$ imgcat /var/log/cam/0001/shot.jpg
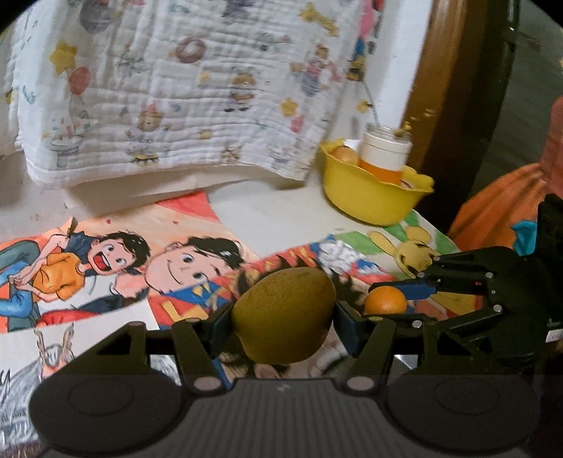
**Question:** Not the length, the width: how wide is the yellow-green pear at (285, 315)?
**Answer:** 57 mm

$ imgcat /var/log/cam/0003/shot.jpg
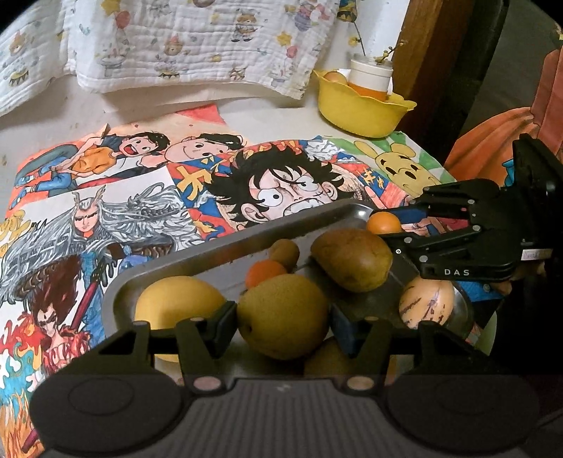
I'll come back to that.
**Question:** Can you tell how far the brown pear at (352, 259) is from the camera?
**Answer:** 196 mm

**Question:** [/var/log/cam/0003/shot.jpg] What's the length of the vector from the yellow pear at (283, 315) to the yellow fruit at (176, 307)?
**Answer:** 62 mm

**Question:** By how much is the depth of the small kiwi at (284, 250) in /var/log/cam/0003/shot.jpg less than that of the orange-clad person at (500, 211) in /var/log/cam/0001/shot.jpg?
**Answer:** 298 mm

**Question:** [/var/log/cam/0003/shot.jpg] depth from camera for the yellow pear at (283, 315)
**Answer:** 127 mm

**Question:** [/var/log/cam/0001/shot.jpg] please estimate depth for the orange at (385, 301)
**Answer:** 187 mm

